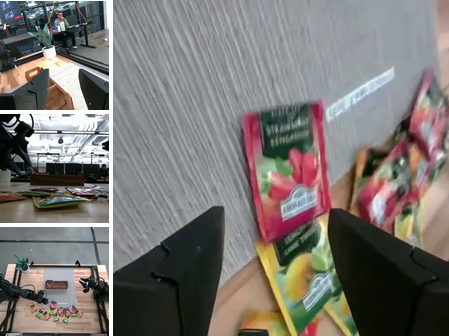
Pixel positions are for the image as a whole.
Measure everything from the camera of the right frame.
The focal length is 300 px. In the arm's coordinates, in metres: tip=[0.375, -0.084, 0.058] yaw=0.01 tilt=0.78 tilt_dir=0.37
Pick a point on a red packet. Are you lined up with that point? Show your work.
Red packet: at (289, 168)
Spot straight below the gripper: (198, 201)
Gap right in the image ≈ 0.061 m
Gap up in the image ≈ 0.013 m
Image right, in the arm's axes = (cos(yaw), sin(yaw)) = (cos(0.01), sin(0.01)) = (1.000, 0.010)
Image up, in the arm's axes = (-sin(yaw), cos(yaw)) = (-0.010, 1.000)
Move = gap right * image right + gap up * image up = 0.061 * (1.000, 0.010) + 0.013 * (-0.010, 1.000) = (0.061, 0.014) m
New position = tip + move = (0.375, -0.084) + (0.061, 0.014) = (0.436, -0.070) m
Length of the move = sqrt(0.061^2 + 0.014^2) = 0.063 m
Lined up (within 0.02 m)? 0.063 >= 0.02, so no
